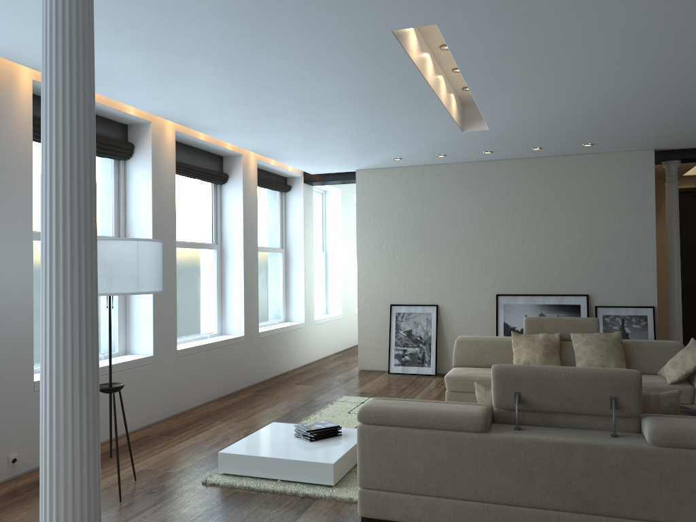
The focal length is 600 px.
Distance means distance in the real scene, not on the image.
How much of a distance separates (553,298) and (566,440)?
514cm

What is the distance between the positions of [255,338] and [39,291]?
10.9 ft

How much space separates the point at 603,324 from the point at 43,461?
7323mm

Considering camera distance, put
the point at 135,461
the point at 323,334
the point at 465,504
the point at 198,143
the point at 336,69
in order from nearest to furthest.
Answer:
the point at 465,504, the point at 336,69, the point at 135,461, the point at 198,143, the point at 323,334

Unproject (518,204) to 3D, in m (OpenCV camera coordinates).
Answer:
(2.34, -0.77, 8.24)

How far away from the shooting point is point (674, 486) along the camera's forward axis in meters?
3.00

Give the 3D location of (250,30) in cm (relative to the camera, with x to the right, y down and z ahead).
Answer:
(-61, -143, 375)

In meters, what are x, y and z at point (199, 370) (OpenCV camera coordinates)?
(-1.66, 1.23, 6.75)

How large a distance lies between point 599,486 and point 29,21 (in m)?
4.13

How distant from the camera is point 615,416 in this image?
3.21 metres

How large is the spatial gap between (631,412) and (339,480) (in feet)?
6.58

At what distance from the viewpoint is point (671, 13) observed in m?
3.57

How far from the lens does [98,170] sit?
19.1 ft

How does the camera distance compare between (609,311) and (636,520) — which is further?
(609,311)

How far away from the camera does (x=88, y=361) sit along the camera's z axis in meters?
1.91

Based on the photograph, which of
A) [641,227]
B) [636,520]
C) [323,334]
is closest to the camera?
[636,520]

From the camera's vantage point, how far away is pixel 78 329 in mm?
1883

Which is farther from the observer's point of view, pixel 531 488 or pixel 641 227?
pixel 641 227

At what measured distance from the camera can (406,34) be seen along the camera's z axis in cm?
416

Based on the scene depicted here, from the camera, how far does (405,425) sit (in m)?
3.47

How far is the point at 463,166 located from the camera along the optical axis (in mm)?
8495

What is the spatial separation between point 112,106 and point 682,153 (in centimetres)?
691

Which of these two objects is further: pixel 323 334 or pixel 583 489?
pixel 323 334
